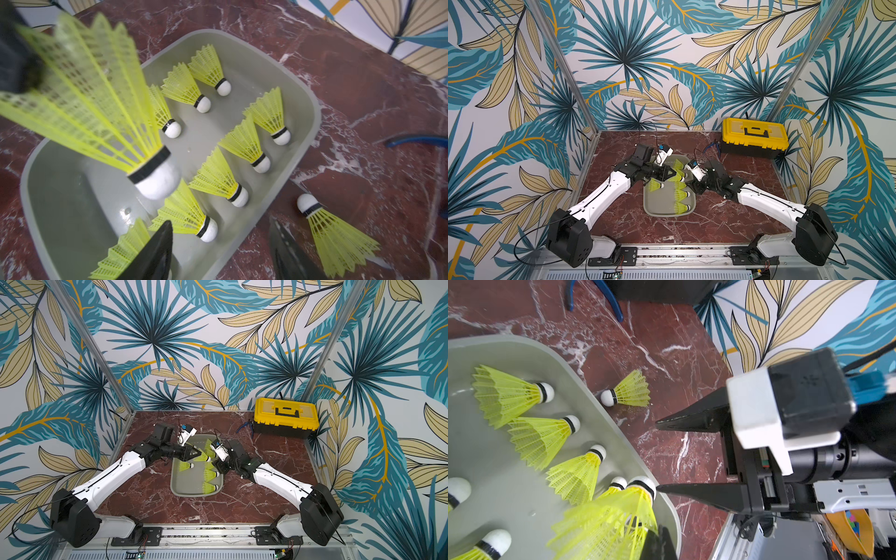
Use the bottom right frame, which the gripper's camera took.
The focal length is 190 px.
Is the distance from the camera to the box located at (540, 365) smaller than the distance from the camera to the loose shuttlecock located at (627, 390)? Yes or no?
yes

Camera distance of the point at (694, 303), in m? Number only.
0.625

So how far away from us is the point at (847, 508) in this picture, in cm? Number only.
35.6

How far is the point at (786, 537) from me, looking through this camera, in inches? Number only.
21.8

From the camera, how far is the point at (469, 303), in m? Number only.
0.241

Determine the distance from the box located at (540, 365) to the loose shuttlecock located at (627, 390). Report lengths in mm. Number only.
128

